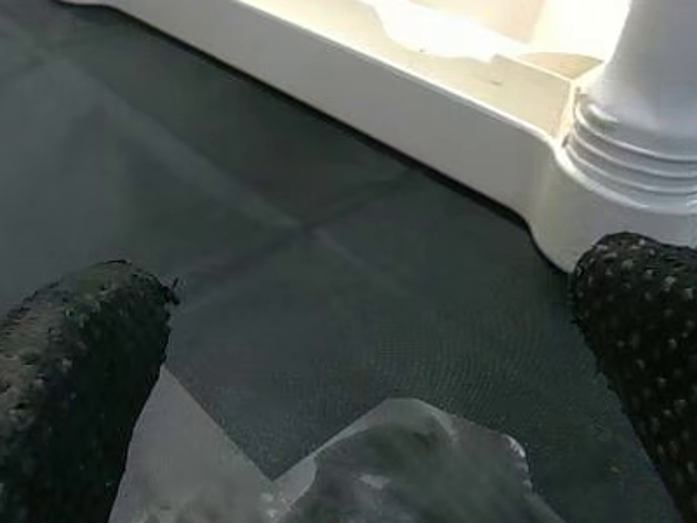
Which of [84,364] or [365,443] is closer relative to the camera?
[84,364]

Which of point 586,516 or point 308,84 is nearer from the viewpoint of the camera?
point 586,516

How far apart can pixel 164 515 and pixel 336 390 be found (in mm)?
49

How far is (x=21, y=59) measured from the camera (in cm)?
29.3

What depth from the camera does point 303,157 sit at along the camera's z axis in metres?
0.253

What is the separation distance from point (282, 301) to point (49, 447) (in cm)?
12.9

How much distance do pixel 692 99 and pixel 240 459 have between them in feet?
0.482

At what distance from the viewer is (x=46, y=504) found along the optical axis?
0.065 metres

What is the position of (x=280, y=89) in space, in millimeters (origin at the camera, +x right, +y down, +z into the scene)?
(-28, -73, 292)

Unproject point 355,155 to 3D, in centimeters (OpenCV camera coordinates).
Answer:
(0.3, -4.0, 25.8)

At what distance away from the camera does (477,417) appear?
0.168 m

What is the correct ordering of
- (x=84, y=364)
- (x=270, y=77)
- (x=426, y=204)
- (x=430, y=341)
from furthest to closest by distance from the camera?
1. (x=270, y=77)
2. (x=426, y=204)
3. (x=430, y=341)
4. (x=84, y=364)

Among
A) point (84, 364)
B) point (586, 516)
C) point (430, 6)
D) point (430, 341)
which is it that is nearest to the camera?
point (84, 364)

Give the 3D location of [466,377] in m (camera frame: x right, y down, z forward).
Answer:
(0.030, 0.029, 0.178)

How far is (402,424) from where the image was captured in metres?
0.165

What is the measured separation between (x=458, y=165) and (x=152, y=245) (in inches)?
4.36

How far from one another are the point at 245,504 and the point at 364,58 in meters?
0.171

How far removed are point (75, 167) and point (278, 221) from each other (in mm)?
74

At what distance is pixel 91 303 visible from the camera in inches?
3.12

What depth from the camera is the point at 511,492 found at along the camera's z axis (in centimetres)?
15.3

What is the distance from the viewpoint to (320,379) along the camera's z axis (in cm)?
17.4

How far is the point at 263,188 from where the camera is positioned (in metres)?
0.235

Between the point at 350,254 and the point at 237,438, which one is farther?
the point at 350,254
